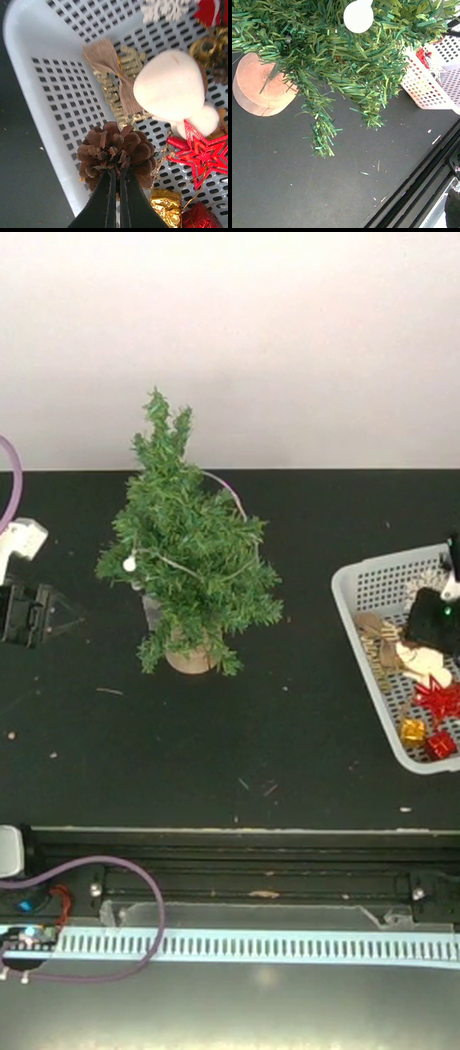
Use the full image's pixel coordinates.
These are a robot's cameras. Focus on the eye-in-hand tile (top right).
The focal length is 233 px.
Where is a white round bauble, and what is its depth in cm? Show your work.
Pixel: (359, 16)
Endpoints: (347, 5), (371, 7)
Size in pixels = √((371 − 347)² + (7 − 5)²) = 24 px
Actual size ≈ 1.2 cm
Distance from the camera = focal length × actual size / size in pixels = 233 × 1.2 / 24 = 11.6 cm
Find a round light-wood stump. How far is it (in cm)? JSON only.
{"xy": [262, 95], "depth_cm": 33.5}
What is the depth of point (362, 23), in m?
0.119
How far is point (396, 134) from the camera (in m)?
0.514
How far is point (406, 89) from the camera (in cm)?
55.2
